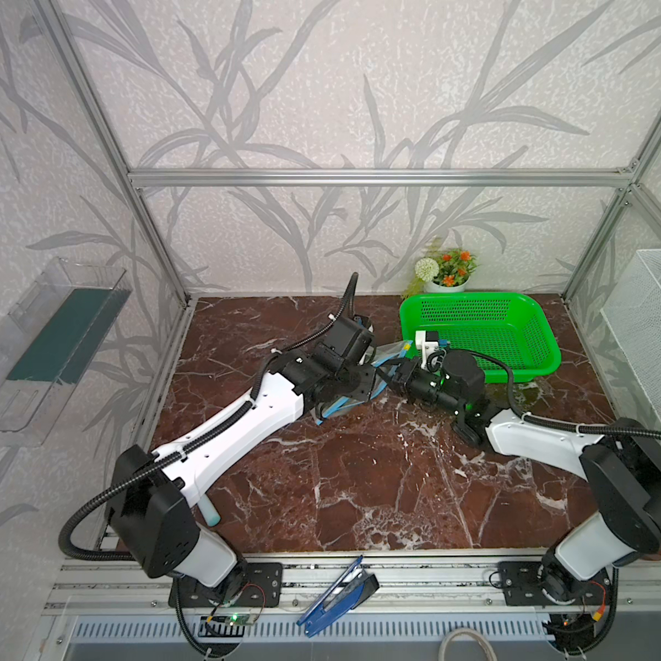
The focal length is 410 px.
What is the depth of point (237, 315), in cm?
118.7
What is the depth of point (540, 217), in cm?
107.2
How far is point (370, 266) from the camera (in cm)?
120.0
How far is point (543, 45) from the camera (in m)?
0.779
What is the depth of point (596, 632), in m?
0.707
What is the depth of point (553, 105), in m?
0.862
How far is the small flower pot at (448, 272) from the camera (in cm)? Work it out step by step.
Opposite edges: (441, 252), (454, 293)
Real size ≈ 11.8 cm
Size in pixels = sqrt((454 - 441)^2 + (293 - 252)^2) = 43 px
Depth = focal length * real size / size in pixels = 410 * 11.8 / 43 = 112.5 cm
